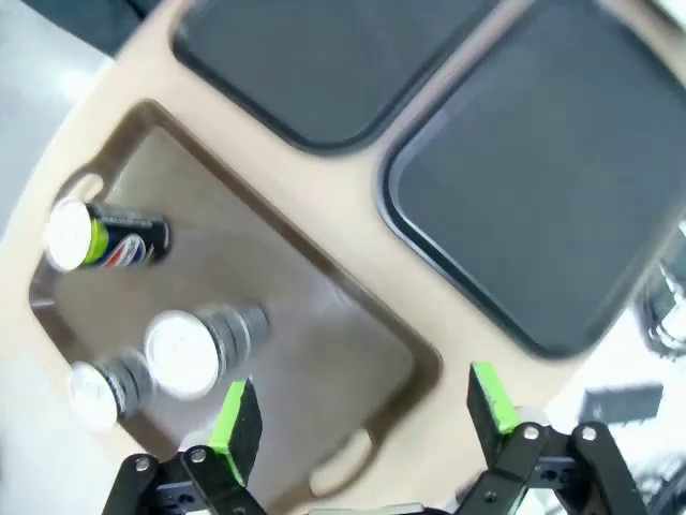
Estimate the true distance between the spot at pixel <637, 377> and the spot at pixel <432, 394>. Give it in metres. Leave out the unit. 0.383
Of the spot at pixel <490, 328> and the spot at pixel <637, 377>, which lies nearer to the camera? spot at pixel <490, 328>
Need depth of the spot at pixel <432, 394> from the camera. Give it in metres. Leave out the unit. 0.331
What's the distance to the spot at pixel <413, 476> from the camera position in metres? Leave out the unit. 0.340
Tell me the distance from the camera to the spot at pixel <89, 136>. Give it in metres. Leave out the unit. 0.358
delta depth the spot at pixel <180, 273> vs the spot at pixel <179, 482> in metres? Leave out the unit. 0.263
how far between the spot at pixel <413, 476> and the spot at pixel <180, 273>
Give it in metres. Leave out the unit. 0.301
Distance of the spot at pixel <89, 136> relative to the spot at pixel <490, 328> in metres? Leave out the unit. 0.463
